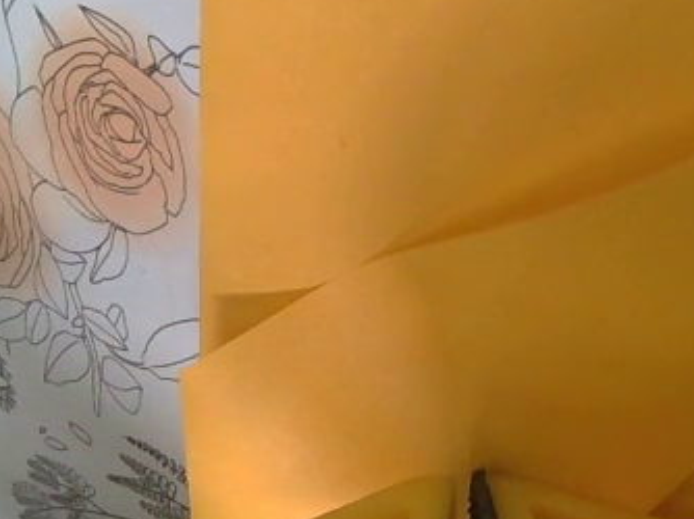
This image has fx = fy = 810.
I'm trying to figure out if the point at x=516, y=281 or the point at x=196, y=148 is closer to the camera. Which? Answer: Looking at the point at x=516, y=281 and the point at x=196, y=148, what sits nearer the lens is the point at x=516, y=281.
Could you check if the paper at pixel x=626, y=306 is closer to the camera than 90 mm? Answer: Yes.
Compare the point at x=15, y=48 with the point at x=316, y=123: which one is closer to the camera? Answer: Checking the point at x=15, y=48 against the point at x=316, y=123, the one with less depth is the point at x=316, y=123.
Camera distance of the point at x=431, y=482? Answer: From the lens, the point at x=431, y=482 is about 87 mm away.
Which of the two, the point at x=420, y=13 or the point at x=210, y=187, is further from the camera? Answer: Of the point at x=420, y=13 and the point at x=210, y=187, the one farther from the camera is the point at x=210, y=187.
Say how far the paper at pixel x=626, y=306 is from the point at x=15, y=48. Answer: The straight-line distance between the paper at pixel x=626, y=306 and the point at x=15, y=48 is 86 mm.
